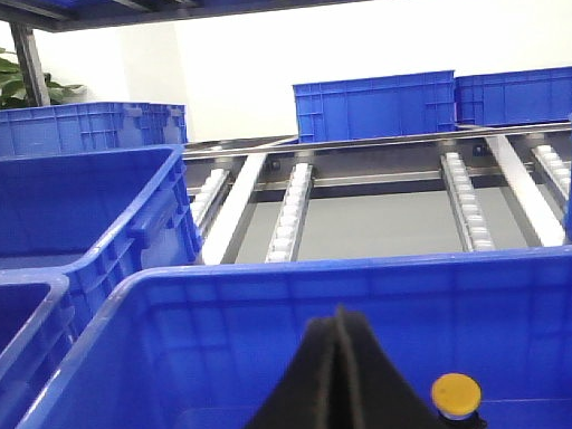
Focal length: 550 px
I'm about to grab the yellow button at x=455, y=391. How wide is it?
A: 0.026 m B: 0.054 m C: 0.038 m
C
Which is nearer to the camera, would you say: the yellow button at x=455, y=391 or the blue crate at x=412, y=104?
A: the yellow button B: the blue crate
A
